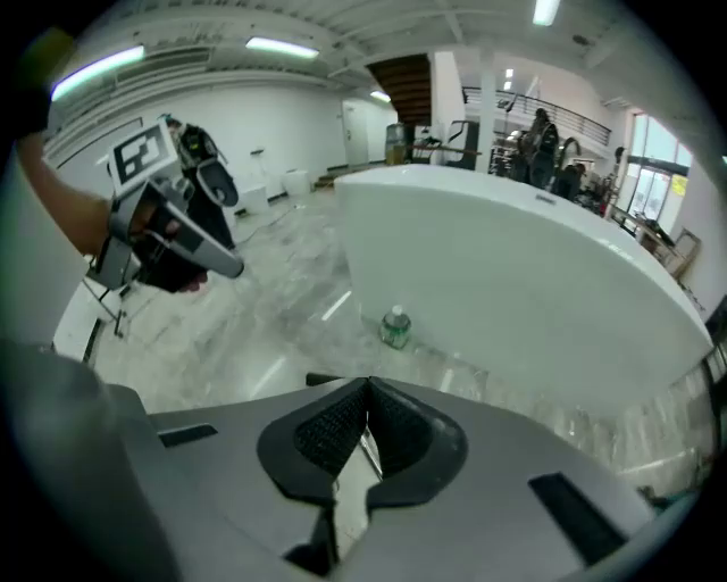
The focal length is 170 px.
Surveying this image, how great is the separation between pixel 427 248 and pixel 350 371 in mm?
527

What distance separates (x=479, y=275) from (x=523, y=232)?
0.148m

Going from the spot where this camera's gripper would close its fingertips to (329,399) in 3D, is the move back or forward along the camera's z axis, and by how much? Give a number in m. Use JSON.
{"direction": "back", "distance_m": 0.030}

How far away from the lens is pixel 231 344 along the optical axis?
2.437ft

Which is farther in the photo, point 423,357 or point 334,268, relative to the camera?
point 334,268

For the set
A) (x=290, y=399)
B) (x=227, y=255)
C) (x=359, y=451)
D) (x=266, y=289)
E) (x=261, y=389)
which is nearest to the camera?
(x=290, y=399)

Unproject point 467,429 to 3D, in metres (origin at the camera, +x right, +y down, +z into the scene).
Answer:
(0.039, 0.053, 0.051)

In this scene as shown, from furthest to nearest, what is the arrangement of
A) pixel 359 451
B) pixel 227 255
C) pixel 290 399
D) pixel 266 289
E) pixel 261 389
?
pixel 266 289
pixel 261 389
pixel 359 451
pixel 227 255
pixel 290 399

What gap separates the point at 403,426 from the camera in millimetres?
73

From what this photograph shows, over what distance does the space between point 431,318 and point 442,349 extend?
6.81 inches

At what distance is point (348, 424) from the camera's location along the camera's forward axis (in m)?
0.082

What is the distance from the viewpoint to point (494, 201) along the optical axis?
281mm

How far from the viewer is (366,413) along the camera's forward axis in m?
0.098

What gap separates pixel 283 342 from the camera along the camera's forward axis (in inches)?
29.68

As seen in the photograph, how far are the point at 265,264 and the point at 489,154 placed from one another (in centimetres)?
356.7

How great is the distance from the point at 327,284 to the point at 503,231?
0.933 meters

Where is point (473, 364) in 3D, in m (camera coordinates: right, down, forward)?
(0.421, 0.288, 0.597)

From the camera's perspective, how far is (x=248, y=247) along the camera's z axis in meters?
1.643

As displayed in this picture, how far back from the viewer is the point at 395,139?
130.44 inches

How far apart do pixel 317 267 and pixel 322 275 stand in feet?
0.401

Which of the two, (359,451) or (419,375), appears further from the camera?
(419,375)

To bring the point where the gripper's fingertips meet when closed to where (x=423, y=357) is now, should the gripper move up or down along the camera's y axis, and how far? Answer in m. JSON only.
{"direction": "down", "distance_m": 0.217}

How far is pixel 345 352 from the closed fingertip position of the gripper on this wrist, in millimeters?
639

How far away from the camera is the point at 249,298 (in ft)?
3.318

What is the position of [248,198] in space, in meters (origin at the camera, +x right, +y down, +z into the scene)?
(-2.311, -1.820, 2.712)

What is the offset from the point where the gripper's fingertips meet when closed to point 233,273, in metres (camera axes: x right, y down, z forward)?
(-0.130, -0.072, 0.043)

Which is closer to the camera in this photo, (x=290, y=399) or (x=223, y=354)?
(x=290, y=399)
